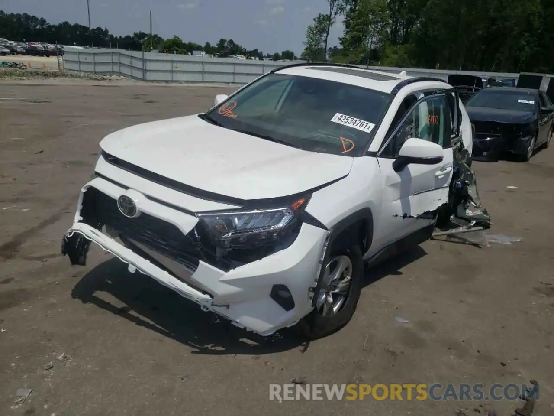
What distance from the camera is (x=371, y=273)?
202 inches

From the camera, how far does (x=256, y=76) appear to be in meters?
32.9

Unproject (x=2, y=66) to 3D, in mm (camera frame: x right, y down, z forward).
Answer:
(-18857, -9719, 36094)

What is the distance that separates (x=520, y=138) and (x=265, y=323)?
1010 centimetres

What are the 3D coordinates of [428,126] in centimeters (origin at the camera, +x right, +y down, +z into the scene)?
(147, -80, 512)

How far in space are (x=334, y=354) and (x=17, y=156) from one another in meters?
7.15

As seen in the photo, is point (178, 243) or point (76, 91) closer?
point (178, 243)

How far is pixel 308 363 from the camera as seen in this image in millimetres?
3535

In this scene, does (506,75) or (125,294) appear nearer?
(125,294)

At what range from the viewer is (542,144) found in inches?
539

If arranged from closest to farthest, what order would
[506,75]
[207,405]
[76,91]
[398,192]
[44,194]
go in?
1. [207,405]
2. [398,192]
3. [44,194]
4. [76,91]
5. [506,75]

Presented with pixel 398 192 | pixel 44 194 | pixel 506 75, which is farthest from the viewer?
pixel 506 75

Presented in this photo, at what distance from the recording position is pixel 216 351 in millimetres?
3557

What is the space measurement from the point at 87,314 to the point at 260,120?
7.00ft

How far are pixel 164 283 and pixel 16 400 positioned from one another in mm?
1027

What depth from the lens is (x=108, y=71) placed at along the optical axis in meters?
35.0

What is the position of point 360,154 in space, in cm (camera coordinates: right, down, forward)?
(64, -41, 402)

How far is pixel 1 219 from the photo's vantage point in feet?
18.9

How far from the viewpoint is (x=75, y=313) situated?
3.90 metres

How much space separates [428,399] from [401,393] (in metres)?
0.17

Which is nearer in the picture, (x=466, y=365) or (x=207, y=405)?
(x=207, y=405)

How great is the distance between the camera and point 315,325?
12.0 ft

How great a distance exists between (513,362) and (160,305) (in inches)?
104
